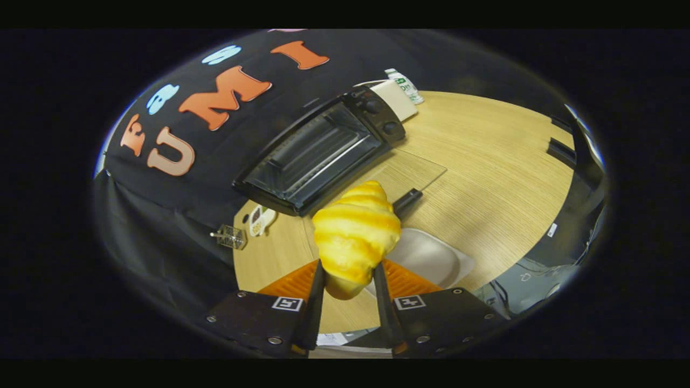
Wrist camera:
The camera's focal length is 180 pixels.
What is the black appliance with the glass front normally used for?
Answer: It is normally used for toasting or baking food.
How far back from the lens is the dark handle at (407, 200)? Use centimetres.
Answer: Close to 23.7cm.
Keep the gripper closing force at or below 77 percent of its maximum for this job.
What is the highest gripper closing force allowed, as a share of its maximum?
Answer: 77 percent
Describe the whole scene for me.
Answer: A two-fingered gripper holds a golden croissant above a light wooden table, seen through a wide fisheye lens. A black toaster oven sits on the table, with a pale plate near the gripper. Behind it is a dark cloth decorated with large colourful letters.
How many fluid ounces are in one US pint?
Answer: 16 fluid ounces
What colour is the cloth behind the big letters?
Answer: The cloth is black.
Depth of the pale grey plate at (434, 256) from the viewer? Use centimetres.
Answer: I'd say 20.6cm.
